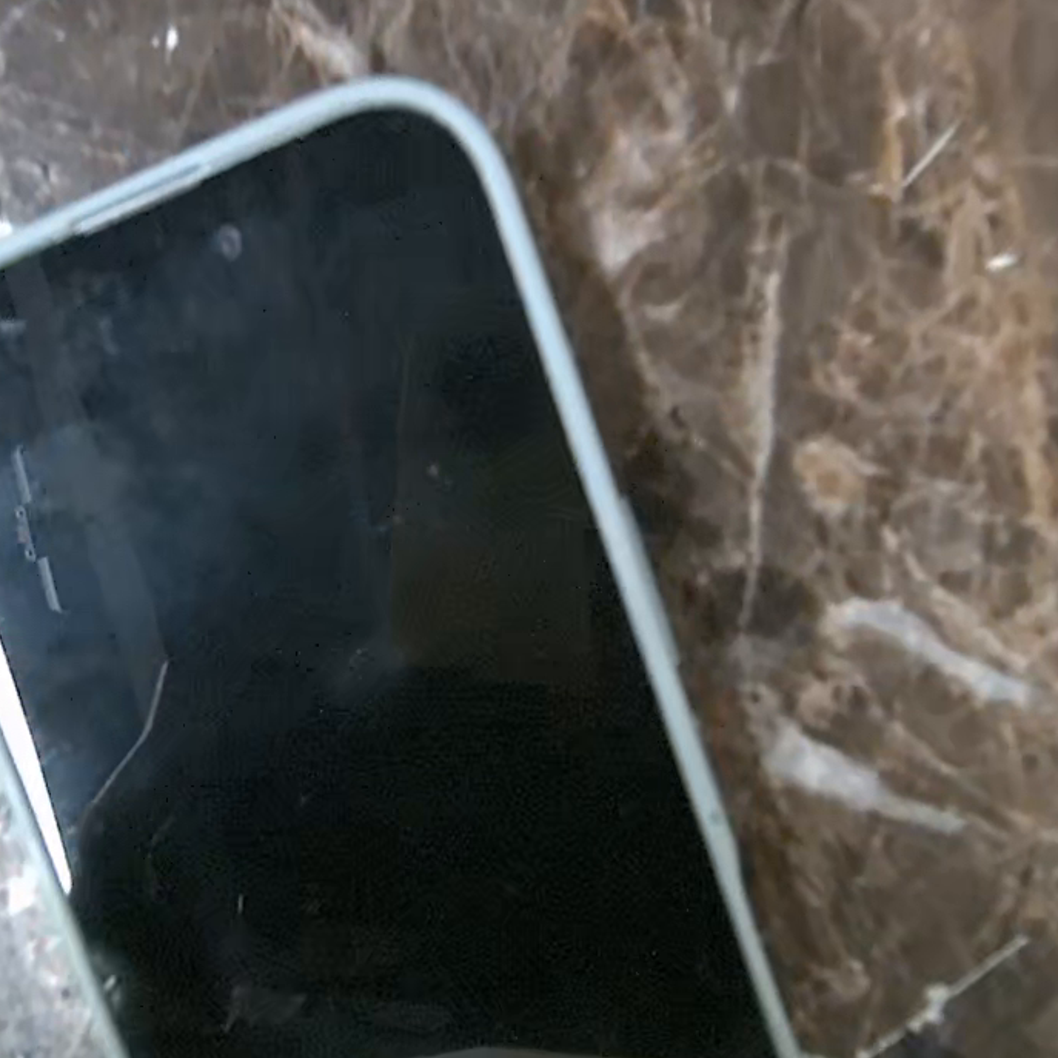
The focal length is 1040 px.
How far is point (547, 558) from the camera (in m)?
0.11
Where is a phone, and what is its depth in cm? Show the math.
Position in the image: (362, 636)
Opposite edges: (78, 951), (697, 728)
Size in pixels = √((697 − 78)² + (951 − 728)²) = 658 px
True size ≈ 7.2 cm
Depth = focal length × true size ÷ size in pixels = 1040 × 7.2 ÷ 658 = 11.4 cm
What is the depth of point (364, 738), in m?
0.11
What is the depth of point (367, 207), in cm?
10.5
